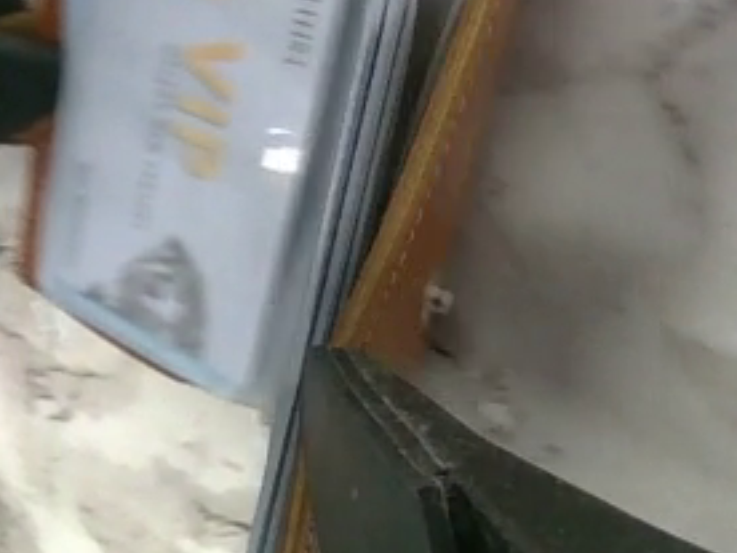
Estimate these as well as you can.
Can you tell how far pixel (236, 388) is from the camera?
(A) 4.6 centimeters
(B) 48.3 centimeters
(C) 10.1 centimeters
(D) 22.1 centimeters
(D)
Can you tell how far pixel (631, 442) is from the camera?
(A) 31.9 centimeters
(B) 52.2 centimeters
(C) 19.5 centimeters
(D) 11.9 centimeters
(C)
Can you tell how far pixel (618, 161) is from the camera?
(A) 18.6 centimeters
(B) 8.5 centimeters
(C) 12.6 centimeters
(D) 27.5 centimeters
(A)
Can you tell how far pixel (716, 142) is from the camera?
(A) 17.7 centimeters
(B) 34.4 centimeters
(A)
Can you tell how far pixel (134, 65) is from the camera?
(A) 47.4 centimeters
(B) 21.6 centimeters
(B)
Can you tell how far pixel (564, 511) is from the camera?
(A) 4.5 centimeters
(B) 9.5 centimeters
(B)
